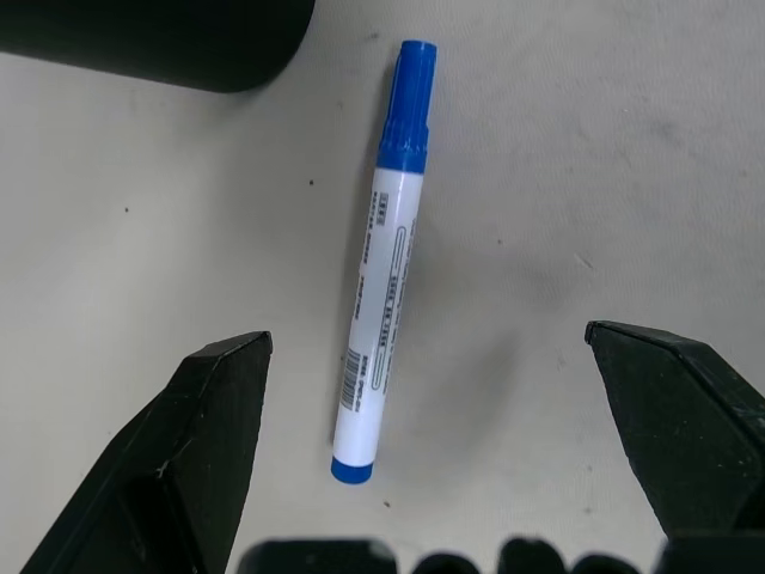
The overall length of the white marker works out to 132 millimeters.
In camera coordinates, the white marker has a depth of 132 millimeters.
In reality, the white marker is 13 millimeters wide.
